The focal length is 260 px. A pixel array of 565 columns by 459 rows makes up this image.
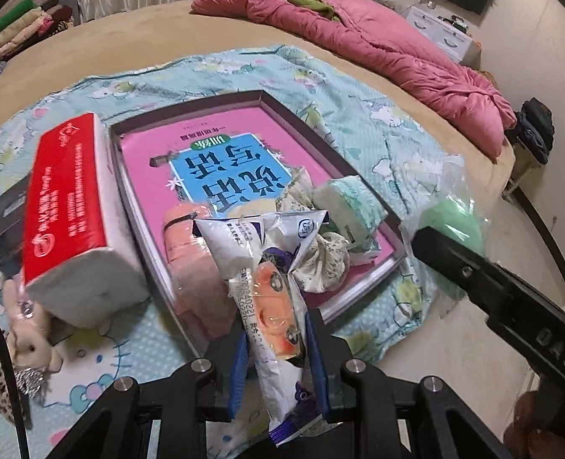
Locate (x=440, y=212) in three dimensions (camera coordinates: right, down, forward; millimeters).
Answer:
(86, -11, 122)

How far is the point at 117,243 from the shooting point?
5.31 inches

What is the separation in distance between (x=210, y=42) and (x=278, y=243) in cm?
69.4

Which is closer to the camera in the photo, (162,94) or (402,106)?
(162,94)

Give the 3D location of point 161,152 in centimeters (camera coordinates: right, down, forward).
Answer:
(-13.9, -9.2, 27.0)

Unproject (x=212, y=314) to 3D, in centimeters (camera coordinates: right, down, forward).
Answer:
(-4.5, 5.4, 15.5)

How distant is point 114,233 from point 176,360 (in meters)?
0.104

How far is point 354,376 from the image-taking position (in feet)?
0.228

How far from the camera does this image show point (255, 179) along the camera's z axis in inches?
10.85

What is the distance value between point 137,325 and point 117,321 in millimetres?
20

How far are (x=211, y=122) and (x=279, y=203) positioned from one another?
21.2cm

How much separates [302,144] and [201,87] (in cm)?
22.3

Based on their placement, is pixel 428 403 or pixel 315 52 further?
pixel 315 52

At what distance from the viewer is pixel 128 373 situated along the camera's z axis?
14.9 centimetres

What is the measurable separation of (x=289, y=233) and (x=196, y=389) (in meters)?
0.081

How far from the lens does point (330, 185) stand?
0.609 ft

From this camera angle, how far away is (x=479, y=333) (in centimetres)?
80.2

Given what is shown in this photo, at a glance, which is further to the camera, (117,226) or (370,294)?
(370,294)

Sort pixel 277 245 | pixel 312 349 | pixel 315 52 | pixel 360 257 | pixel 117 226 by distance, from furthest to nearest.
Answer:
pixel 315 52 → pixel 360 257 → pixel 117 226 → pixel 277 245 → pixel 312 349

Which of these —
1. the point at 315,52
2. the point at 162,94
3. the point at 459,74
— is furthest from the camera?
the point at 459,74

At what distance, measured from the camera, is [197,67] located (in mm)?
436

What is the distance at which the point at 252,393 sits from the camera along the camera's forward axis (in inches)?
6.30

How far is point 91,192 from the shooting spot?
5.43 inches
